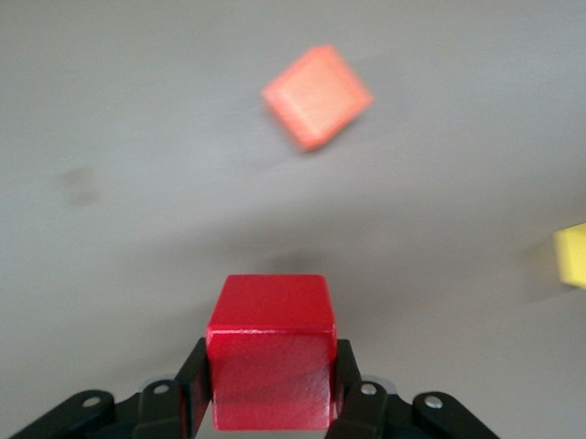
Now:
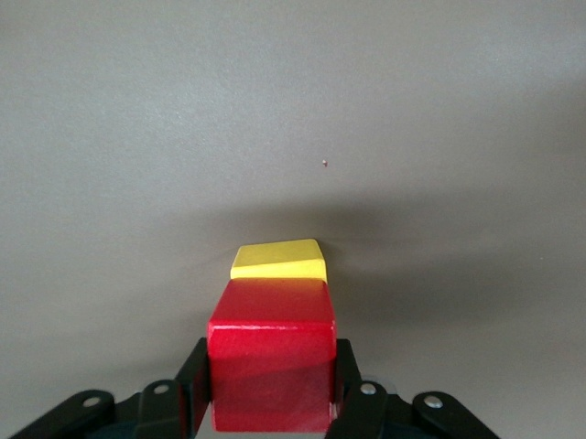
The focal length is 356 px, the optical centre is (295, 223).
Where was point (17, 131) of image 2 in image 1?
[428, 167]
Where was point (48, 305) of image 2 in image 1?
[445, 289]
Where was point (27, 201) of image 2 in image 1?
[433, 215]
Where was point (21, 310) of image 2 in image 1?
[426, 296]
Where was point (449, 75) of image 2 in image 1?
out of view
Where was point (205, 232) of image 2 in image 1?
[549, 220]
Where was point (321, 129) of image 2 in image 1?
out of view
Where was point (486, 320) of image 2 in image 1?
out of view
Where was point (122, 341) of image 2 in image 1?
[493, 309]
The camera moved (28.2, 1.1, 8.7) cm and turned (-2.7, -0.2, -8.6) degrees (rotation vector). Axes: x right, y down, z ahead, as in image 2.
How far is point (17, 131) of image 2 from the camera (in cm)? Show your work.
Same point in image 1: (428, 167)
Lens distortion: small
Without the rotation = (428, 167) rotated by (2.7, 0.2, 8.6) degrees = (439, 171)
Disparity in x = 439 - 17 = 422 px
Pixels from centre = 439 - 295 = 144 px
Depth = (focal length * move right - pixels from centre * move ahead) / disparity = (356 * 28.2 - 144 * 8.7) / 422 = (10039.2 - 1252.8) / 422 = 8786.4 / 422 = 20.8 cm
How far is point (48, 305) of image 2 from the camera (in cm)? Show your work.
Same point in image 1: (445, 289)
Lens distortion: small
Without the rotation = (445, 289) rotated by (2.7, 0.2, 8.6) degrees = (435, 293)
Disparity in x = 435 - 48 = 387 px
Pixels from centre = 435 - 295 = 140 px
Depth = (focal length * move right - pixels from centre * move ahead) / disparity = (356 * 28.2 - 140 * 8.7) / 387 = (10039.2 - 1218) / 387 = 8821.2 / 387 = 22.8 cm
